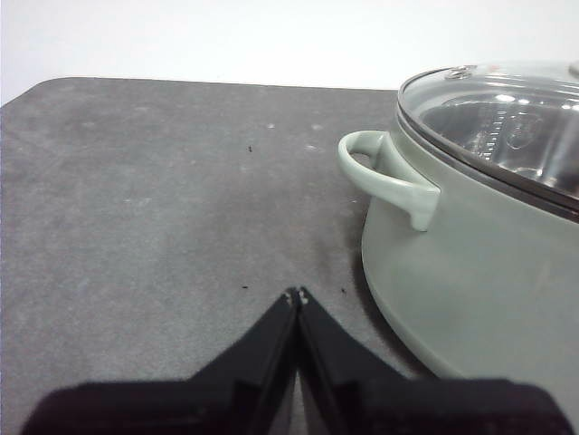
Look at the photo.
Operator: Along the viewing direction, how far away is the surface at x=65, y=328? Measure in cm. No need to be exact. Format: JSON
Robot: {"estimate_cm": 26}
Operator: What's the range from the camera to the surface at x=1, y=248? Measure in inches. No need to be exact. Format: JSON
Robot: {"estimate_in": 13}
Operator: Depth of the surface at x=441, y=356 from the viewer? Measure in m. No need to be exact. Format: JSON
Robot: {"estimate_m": 0.22}
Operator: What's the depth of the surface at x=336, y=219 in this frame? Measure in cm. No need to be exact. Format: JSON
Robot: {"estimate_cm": 38}
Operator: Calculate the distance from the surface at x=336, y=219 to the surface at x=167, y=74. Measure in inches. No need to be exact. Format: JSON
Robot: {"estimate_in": 20}
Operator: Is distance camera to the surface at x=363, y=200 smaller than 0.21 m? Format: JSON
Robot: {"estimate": false}
